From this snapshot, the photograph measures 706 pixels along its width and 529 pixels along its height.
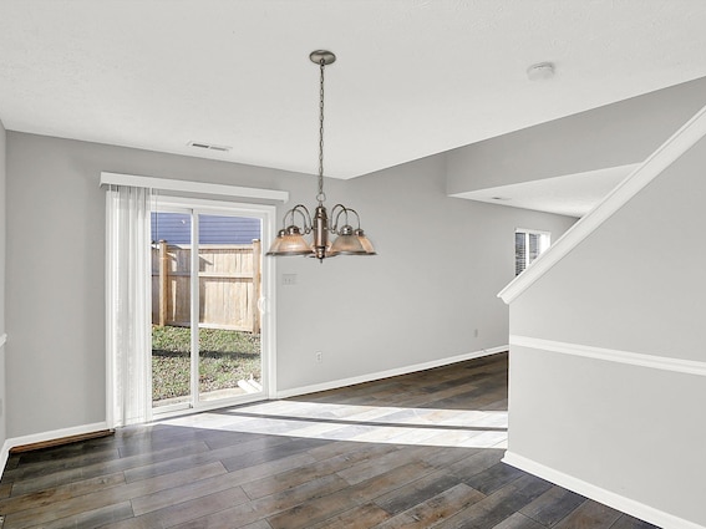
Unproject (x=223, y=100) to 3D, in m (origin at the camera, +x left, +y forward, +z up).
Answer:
(0.82, 2.77, 1.05)

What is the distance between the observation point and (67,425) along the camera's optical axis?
142 inches

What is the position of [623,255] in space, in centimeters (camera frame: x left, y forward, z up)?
(-162, 254, 5)

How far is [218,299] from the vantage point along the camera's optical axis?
4.47m

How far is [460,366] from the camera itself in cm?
607

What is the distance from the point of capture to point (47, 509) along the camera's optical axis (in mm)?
2629

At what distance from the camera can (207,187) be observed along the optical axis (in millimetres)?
4161

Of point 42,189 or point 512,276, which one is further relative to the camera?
point 512,276

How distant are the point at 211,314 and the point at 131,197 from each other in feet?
4.41

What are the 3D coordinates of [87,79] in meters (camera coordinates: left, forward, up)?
(1.49, 2.46, 1.04)

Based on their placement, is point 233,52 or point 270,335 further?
point 270,335

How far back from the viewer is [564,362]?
2.83 meters

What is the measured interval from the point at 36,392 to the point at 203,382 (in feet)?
4.50

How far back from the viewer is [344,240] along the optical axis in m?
2.29

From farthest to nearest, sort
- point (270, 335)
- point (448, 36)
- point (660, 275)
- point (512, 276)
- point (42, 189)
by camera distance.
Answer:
point (512, 276) → point (270, 335) → point (42, 189) → point (660, 275) → point (448, 36)

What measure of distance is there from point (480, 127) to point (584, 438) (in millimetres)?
2290

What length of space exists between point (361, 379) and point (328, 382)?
1.58ft

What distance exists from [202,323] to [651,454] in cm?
378

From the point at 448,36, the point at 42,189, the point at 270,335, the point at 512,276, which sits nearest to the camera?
the point at 448,36

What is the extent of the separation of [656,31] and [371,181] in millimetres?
3627

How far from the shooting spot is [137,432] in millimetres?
3778

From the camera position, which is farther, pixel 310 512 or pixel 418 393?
pixel 418 393

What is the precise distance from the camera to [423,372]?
227 inches
